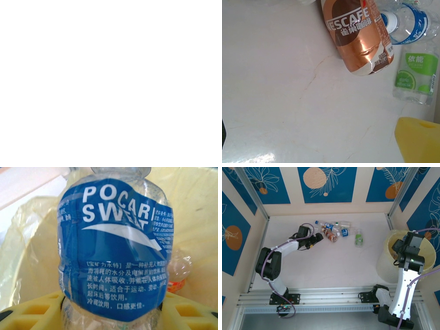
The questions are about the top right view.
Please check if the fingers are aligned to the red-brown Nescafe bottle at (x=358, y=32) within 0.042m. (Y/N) N.
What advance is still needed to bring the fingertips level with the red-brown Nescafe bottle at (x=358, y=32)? Around 0.101m.
